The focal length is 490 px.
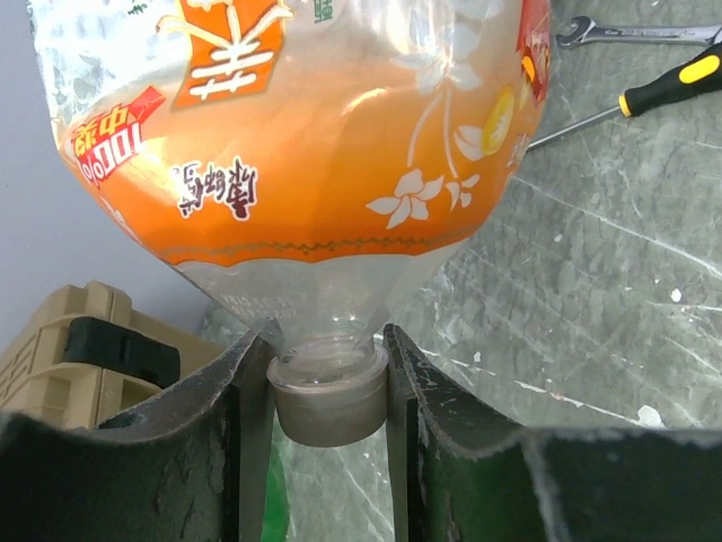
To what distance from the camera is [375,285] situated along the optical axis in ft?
0.33

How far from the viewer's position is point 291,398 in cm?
11.6

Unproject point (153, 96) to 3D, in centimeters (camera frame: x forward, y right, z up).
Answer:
(9.1, -3.9, 3.3)

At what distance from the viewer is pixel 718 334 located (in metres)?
0.29

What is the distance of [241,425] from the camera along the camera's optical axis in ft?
0.31

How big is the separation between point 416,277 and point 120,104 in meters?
0.07

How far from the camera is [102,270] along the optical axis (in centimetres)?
61.8

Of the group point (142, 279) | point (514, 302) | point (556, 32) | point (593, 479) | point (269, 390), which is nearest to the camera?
point (593, 479)

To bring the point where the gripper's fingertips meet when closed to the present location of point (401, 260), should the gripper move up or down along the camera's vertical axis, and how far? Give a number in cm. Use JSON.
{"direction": "up", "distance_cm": 2.1}

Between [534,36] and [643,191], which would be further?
[643,191]

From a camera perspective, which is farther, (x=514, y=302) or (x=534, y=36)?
(x=514, y=302)

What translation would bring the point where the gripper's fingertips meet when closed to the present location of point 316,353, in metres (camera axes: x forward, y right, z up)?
(-0.034, -0.002, -0.001)

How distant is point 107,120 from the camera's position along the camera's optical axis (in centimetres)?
9.6

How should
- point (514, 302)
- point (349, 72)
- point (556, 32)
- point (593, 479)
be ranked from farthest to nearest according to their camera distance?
point (556, 32) > point (514, 302) > point (349, 72) > point (593, 479)

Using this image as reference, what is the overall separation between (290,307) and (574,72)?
1.430 feet

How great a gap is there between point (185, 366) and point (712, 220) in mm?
480

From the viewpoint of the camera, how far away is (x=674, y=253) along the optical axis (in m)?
0.32

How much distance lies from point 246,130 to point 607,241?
1.102 feet

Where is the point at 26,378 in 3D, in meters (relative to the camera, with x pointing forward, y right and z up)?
(0.406, -0.285, -0.092)

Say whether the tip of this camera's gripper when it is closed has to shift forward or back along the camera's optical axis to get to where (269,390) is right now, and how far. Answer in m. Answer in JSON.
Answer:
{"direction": "back", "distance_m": 0.030}

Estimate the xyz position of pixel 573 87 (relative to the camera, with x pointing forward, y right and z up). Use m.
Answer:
(0.433, 0.188, 0.162)

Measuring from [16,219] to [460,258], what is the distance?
0.50 m

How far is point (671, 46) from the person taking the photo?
1.261 feet

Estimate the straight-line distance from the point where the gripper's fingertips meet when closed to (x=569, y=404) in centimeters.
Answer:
24.0

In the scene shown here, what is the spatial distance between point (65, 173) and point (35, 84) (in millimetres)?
102

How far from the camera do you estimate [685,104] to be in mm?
357

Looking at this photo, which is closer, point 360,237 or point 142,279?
point 360,237
